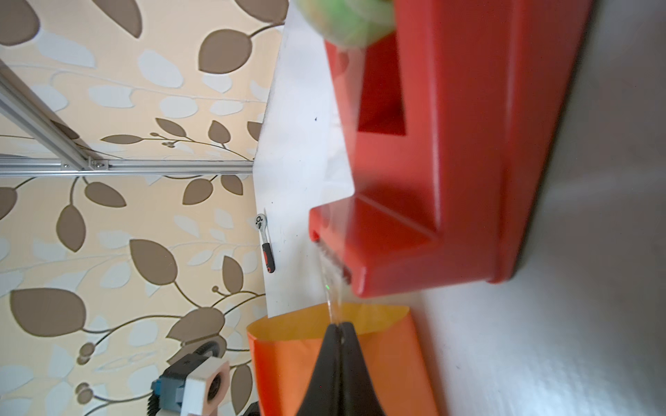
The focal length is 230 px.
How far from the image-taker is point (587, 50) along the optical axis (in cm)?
6.9

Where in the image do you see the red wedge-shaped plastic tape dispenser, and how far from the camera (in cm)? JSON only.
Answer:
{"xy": [450, 162], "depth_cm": 6.0}

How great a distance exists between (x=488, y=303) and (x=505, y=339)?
0.043ft

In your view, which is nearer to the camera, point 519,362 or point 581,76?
point 581,76

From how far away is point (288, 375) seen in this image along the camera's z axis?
12.6cm

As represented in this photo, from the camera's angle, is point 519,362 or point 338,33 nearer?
point 338,33

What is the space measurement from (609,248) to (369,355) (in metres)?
0.091

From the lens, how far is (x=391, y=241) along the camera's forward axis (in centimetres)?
7.0

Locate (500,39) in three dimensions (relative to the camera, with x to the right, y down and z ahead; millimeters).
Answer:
(37, -35, 54)

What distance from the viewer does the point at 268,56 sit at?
1.405 ft

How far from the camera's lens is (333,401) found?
58 millimetres

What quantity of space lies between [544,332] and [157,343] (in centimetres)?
82.2

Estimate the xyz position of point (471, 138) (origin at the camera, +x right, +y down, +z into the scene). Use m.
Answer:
(0.034, -0.015, 0.060)

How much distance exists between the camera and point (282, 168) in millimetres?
406

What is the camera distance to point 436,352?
127 mm

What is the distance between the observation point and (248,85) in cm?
48.3

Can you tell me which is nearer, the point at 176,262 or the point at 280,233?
the point at 280,233

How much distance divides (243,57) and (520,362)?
51.4cm
